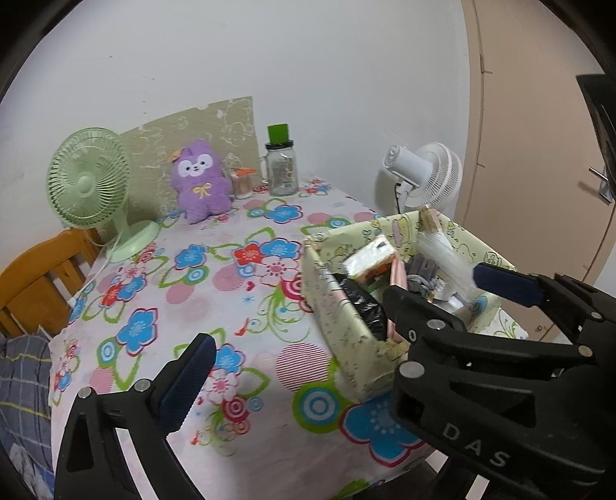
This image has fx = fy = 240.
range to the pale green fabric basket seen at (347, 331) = 0.173 meters.
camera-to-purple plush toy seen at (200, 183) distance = 0.495 meters.
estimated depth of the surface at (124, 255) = 0.434 meters.
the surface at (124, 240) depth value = 0.453 meters.
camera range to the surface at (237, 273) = 0.365 meters.
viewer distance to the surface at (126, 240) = 0.457 meters.
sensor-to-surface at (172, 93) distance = 0.413 meters.
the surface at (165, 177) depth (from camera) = 0.542 meters.
